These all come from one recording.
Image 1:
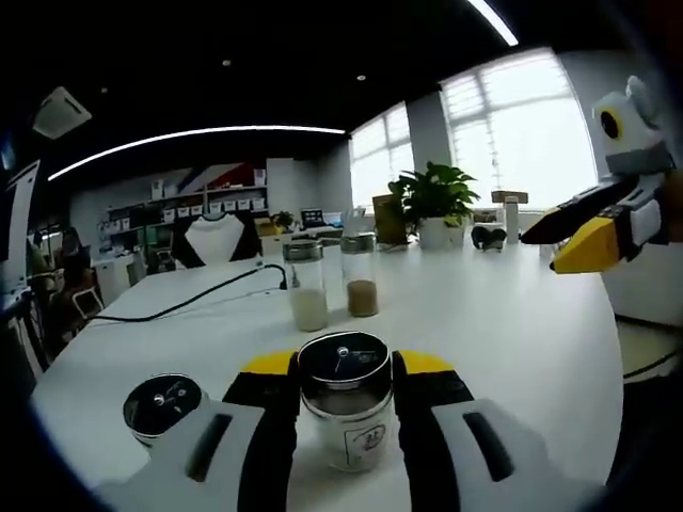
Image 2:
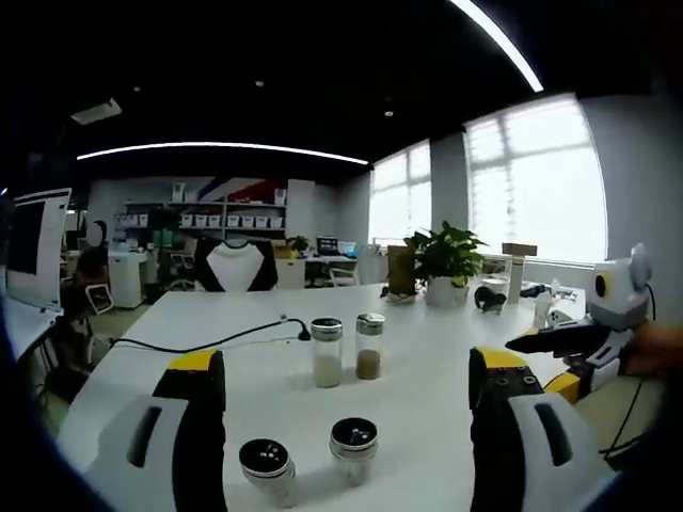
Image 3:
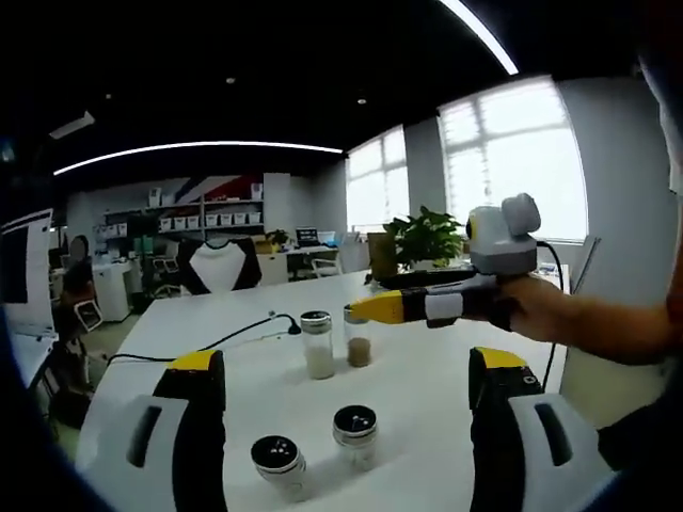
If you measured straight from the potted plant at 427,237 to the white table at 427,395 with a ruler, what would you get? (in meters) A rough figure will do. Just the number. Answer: 0.74
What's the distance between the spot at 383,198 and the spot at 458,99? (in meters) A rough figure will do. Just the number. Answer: 2.00
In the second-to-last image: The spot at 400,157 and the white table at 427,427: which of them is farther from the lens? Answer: spot at 400,157
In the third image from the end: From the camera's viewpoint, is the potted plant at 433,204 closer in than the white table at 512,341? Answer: no
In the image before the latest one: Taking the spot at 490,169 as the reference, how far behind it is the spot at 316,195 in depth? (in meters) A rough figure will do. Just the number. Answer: 3.25
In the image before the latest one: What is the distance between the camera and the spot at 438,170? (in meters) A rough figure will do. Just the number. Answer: 2.82
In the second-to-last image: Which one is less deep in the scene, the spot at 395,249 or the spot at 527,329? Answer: spot at 527,329
